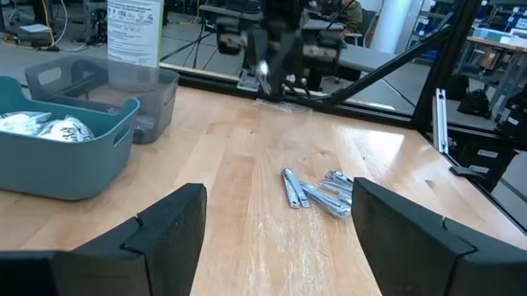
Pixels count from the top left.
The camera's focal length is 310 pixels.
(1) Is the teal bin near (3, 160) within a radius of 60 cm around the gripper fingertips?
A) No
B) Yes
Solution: B) Yes
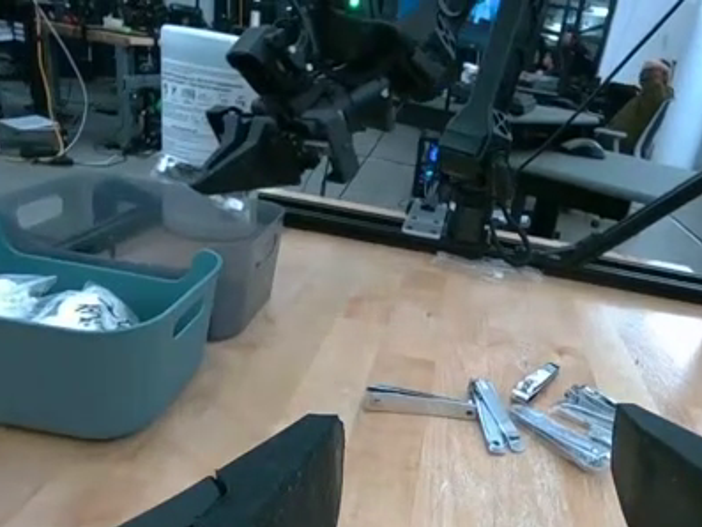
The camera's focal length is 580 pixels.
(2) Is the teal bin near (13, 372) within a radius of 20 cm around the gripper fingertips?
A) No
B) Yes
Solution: A) No
